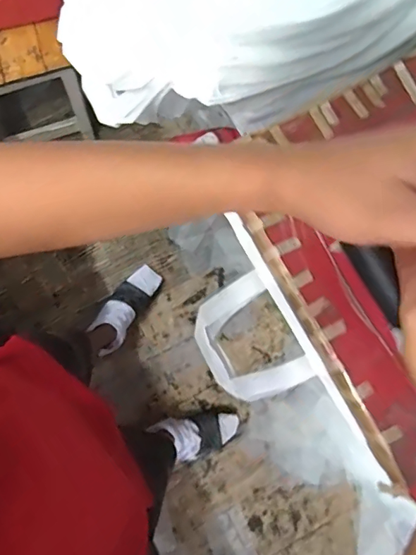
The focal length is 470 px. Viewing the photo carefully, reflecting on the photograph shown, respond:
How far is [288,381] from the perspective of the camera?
580mm

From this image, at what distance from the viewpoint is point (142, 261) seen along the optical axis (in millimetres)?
1440

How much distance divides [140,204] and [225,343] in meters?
1.20

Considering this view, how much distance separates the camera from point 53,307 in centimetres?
140.0

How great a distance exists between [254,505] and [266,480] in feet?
0.23

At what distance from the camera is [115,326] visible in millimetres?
1318

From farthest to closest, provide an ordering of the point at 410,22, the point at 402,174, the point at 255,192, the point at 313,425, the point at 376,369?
1. the point at 313,425
2. the point at 410,22
3. the point at 376,369
4. the point at 255,192
5. the point at 402,174

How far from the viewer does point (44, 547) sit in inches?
11.93

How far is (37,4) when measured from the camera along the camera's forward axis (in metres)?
0.98

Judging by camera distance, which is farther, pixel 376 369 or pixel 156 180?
pixel 376 369

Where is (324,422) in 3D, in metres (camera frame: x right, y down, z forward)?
(0.312, 0.391, 1.398)

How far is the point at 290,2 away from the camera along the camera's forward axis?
591 millimetres

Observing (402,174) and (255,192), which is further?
(255,192)

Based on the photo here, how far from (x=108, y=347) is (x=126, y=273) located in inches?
9.36

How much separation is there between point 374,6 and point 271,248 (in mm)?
367

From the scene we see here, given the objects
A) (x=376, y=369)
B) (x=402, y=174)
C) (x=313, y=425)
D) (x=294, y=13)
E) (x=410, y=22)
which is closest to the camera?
(x=402, y=174)

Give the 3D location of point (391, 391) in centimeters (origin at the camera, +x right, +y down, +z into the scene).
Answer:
(17.5, 10.8, 49.7)

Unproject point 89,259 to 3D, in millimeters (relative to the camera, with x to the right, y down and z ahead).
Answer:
(-365, -60, 1415)

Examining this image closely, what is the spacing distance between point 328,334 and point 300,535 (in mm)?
1103

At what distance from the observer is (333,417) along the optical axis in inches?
54.87

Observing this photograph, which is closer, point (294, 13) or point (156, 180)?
point (156, 180)

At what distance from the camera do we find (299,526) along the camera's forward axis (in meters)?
1.40

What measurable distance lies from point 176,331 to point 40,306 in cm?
41.5
